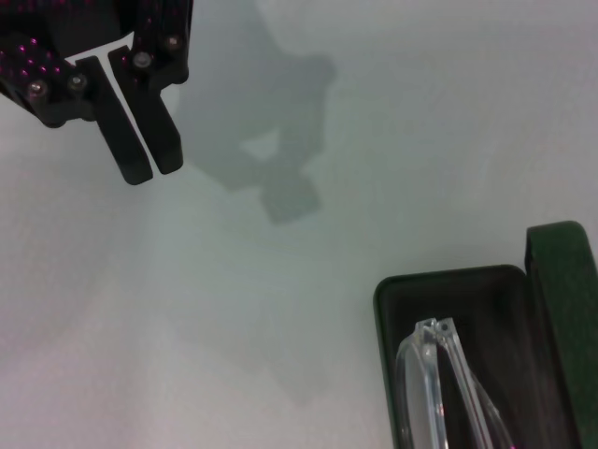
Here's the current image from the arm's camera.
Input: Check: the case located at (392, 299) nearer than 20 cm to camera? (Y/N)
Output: N
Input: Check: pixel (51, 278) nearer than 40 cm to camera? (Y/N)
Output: Y
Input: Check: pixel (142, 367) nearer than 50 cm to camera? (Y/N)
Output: Y
